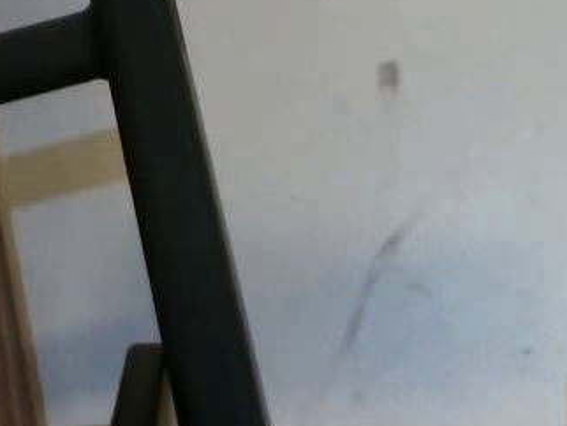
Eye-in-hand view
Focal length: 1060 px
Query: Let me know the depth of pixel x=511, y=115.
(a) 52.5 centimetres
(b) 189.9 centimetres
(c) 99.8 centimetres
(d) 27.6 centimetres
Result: d
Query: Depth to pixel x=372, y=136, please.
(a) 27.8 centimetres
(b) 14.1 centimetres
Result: a
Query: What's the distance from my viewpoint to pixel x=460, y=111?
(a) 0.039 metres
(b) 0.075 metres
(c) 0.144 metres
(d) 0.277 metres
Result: d
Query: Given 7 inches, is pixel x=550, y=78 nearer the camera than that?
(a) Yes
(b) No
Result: b
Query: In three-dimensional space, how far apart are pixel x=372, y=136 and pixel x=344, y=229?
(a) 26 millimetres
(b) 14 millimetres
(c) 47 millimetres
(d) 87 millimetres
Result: a
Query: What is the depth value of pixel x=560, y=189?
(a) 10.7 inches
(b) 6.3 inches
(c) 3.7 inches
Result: a
